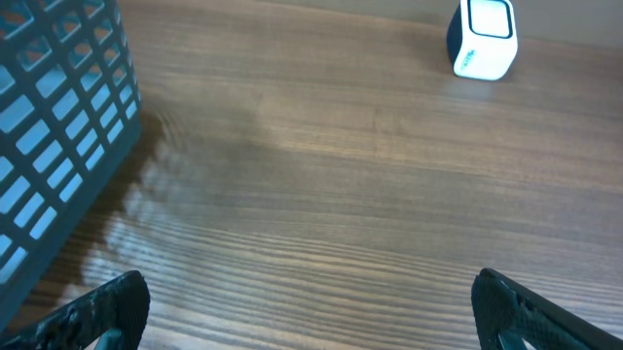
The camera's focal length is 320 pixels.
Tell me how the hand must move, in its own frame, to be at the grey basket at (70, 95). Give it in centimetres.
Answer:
left 19.1 centimetres, then up 2.0 centimetres, then forward 17.8 centimetres
